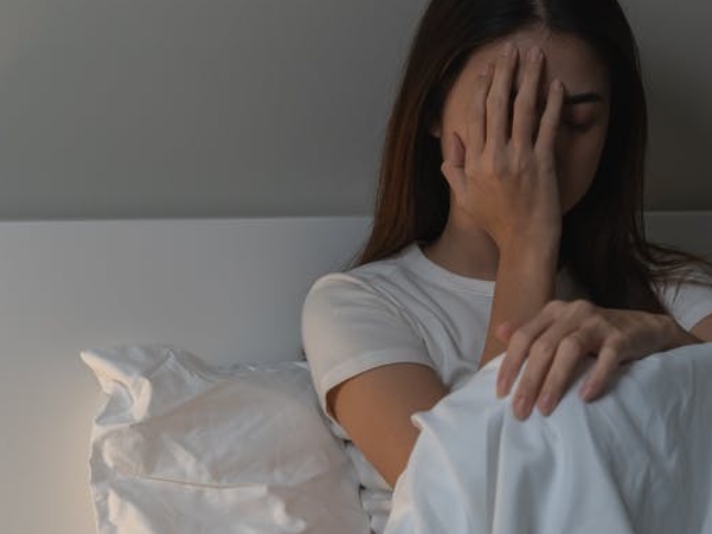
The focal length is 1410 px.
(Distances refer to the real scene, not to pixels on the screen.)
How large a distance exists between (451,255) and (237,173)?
0.31m

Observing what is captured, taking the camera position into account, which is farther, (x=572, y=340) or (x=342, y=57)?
(x=342, y=57)

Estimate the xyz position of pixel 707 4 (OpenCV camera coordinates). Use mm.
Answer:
(511, -383, 2030)

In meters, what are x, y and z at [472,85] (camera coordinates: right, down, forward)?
(0.13, -0.20, 1.56)

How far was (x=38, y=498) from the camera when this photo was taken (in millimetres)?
1591

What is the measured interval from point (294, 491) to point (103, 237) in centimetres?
37

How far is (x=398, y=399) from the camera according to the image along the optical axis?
1.42 metres

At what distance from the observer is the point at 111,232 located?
1629 millimetres

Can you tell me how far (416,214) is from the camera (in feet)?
5.57

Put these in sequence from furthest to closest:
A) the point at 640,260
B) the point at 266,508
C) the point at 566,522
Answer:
the point at 640,260, the point at 266,508, the point at 566,522

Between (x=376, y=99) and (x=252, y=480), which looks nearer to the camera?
(x=252, y=480)

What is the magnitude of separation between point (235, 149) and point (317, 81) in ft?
0.47

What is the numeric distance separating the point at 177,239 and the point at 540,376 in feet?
2.10

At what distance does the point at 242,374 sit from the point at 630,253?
0.51 metres

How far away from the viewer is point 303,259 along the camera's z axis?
5.65 feet

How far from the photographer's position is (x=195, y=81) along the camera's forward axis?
1774mm

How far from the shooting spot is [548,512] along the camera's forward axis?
1073 millimetres

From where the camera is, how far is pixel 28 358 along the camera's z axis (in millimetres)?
1595

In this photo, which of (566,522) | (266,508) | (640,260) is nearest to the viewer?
(566,522)

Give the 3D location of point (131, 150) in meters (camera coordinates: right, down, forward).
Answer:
(-0.27, -0.14, 1.75)

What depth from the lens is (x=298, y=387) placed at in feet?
5.18

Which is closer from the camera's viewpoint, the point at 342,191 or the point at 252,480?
the point at 252,480

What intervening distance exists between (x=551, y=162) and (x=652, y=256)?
0.32 meters
